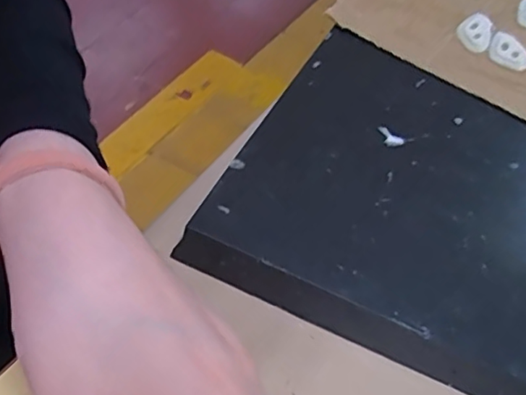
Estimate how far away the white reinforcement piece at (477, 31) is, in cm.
31.0
